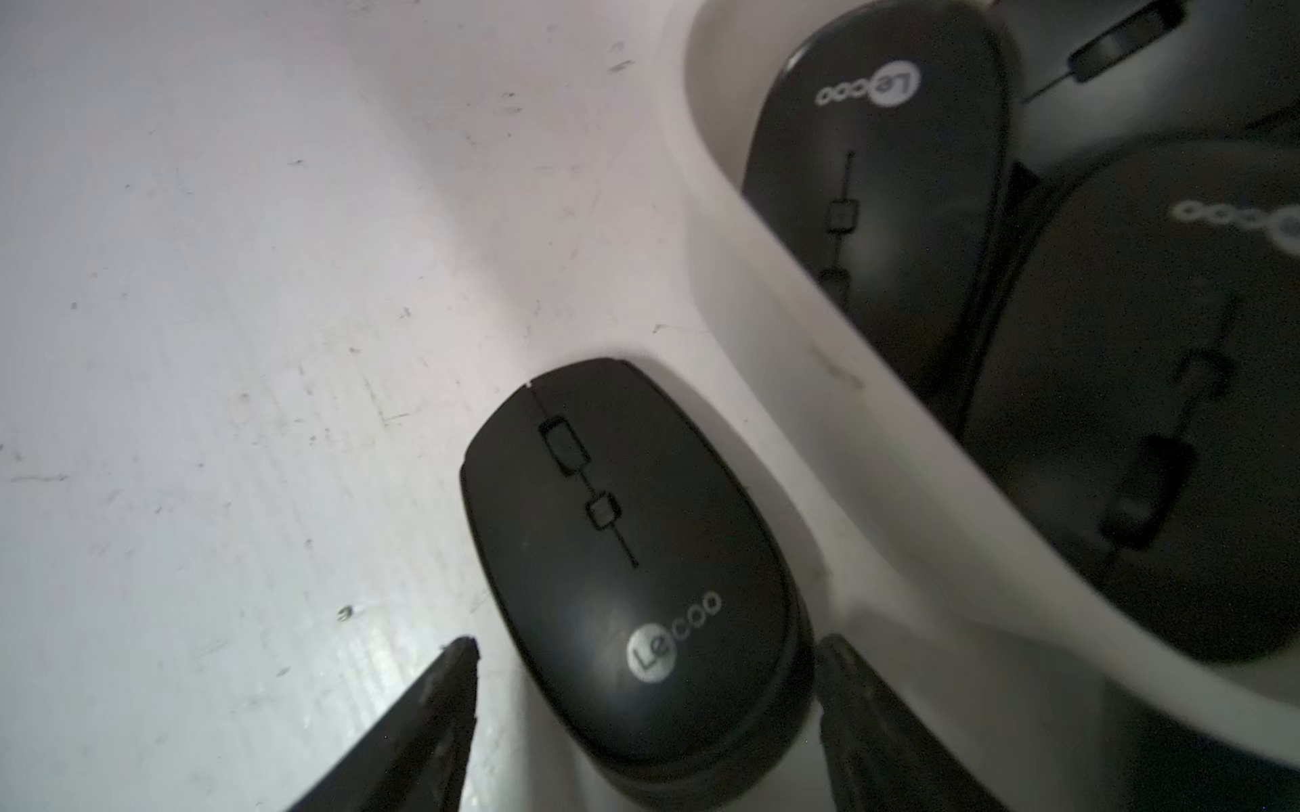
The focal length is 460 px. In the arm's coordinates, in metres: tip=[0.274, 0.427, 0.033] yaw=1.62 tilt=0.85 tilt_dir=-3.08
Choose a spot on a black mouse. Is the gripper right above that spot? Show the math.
Black mouse: at (634, 565)
Where the gripper would land: (649, 661)
Gap right in the image ≈ -0.002 m
Gap up in the image ≈ 0.017 m
Image right, in the arm's axes = (cos(yaw), sin(yaw)) = (cos(1.62), sin(1.62)) = (-0.049, 0.999)
Image up, in the arm's axes = (-sin(yaw), cos(yaw)) = (-0.999, -0.049)
Move = gap right × image right + gap up × image up = -0.002 × (-0.049, 0.999) + 0.017 × (-0.999, -0.049) = (-0.017, -0.003) m
Goal = tip + move = (0.274, 0.427) + (-0.017, -0.003) = (0.257, 0.424) m
Distance to move = √((-0.017)² + (-0.003)²) = 0.017 m
Lined up (within 0.02 m)? 0.017 < 0.02, so yes
